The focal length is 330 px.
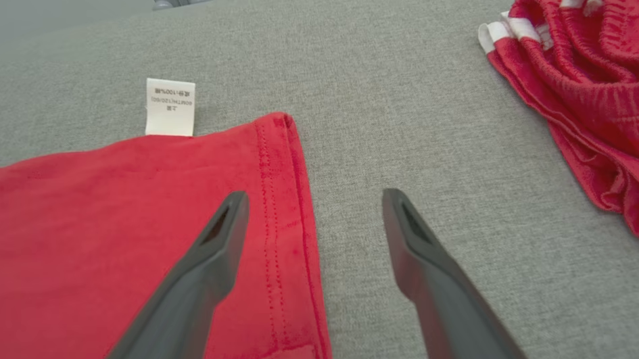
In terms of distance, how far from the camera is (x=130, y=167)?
179 mm

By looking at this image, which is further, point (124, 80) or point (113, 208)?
point (124, 80)

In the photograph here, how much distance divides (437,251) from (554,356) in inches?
3.72

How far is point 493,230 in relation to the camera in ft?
0.52

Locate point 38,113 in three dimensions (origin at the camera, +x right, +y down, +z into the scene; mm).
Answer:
(-195, -46, 215)

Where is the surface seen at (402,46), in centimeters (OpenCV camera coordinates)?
(5.7, -9.2, 23.1)

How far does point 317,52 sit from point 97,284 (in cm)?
19.1

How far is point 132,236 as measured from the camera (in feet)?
0.52

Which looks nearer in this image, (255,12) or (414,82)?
(414,82)

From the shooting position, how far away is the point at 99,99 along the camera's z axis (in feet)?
0.72

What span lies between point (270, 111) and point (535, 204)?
0.486 feet

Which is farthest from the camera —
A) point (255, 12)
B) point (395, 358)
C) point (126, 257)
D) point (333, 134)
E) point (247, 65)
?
point (255, 12)

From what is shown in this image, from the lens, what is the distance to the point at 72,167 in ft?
0.60

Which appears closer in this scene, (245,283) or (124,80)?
(245,283)

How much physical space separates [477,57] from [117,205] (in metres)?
0.23

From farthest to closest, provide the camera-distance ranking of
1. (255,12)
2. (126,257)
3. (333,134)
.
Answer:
(255,12), (333,134), (126,257)

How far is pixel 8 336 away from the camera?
0.14 meters

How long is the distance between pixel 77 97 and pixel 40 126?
3.1 centimetres

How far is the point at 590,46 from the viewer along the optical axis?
0.18 metres

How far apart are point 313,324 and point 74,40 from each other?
313mm

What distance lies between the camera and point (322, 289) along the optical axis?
147 mm

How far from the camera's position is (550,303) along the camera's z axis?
0.14m

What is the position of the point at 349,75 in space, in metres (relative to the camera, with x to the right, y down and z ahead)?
(0.019, -0.068, 0.217)
